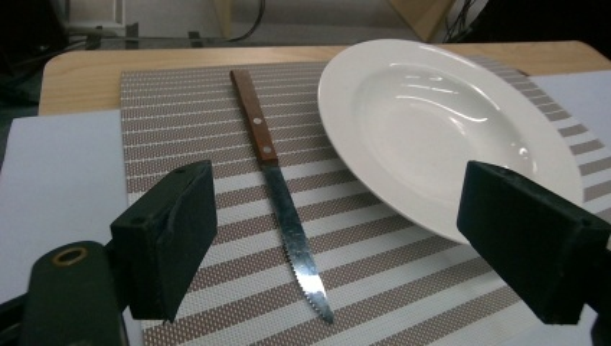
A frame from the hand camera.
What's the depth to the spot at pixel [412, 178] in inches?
9.4

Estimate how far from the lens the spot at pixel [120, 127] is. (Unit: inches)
8.6

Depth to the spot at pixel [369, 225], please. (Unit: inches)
8.4

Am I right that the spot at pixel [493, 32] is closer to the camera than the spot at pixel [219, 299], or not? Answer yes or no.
No.

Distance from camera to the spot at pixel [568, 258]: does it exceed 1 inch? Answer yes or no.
Yes.

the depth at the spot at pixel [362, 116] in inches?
10.1

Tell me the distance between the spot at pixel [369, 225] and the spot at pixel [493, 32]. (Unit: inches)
57.8

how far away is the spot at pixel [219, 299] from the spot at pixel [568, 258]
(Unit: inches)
6.0

